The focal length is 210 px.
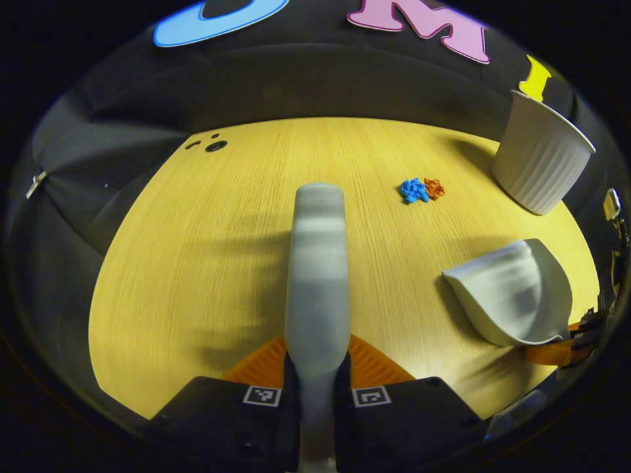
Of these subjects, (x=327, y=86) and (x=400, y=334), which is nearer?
(x=400, y=334)

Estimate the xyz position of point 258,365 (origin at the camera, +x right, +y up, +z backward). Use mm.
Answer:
(-30, -78, -90)

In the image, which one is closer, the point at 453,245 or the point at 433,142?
the point at 453,245

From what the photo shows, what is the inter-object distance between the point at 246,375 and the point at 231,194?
27.4cm

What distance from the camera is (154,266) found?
0.216 metres

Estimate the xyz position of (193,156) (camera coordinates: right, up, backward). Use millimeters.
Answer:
(-272, 206, -382)

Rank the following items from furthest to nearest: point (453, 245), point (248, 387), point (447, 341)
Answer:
point (453, 245) > point (447, 341) > point (248, 387)

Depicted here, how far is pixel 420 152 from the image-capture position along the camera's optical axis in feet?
1.167

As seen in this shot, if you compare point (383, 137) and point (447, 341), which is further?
point (383, 137)

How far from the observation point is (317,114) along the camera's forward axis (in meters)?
0.447

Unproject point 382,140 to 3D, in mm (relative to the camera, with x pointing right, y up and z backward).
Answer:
(139, 229, -382)

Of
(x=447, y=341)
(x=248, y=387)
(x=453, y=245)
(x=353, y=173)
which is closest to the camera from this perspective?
(x=248, y=387)

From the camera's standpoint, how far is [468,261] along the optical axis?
0.210m

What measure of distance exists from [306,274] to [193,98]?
0.555 metres

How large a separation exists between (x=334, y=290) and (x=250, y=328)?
0.116m

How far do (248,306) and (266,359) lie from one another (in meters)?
0.101

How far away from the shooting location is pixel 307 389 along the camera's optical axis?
0.084 m

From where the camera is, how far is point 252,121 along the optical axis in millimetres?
457

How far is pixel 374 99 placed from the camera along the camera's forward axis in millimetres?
396

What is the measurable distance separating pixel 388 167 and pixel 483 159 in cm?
30.7

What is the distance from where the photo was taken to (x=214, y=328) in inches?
6.82

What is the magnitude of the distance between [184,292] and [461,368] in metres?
0.316

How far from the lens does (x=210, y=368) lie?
0.146 meters
